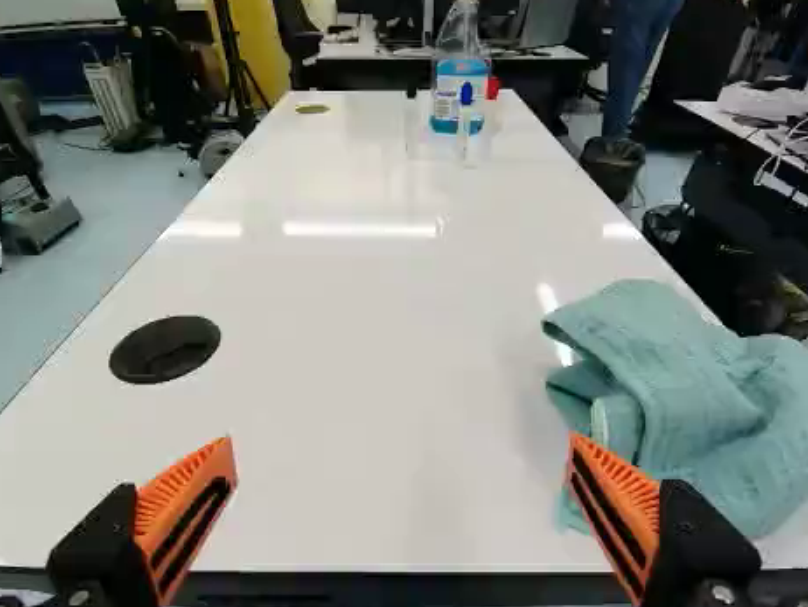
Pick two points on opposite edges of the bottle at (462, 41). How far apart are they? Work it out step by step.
True size ≈ 6.9 cm
Endpoints: (435, 40), (479, 43)
Size in pixels = √((479 - 435)² + (43 - 40)²) = 44 px
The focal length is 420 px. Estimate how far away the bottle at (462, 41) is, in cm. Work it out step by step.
Distance from the camera = focal length × true size / size in pixels = 420 × 6.9 / 44 = 65.9 cm
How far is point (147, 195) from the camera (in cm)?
250.2
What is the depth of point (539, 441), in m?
0.29
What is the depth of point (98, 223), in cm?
222.5
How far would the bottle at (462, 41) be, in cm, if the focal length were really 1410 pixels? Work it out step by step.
Distance from the camera = focal length × true size / size in pixels = 1410 × 6.9 / 44 = 221.1 cm
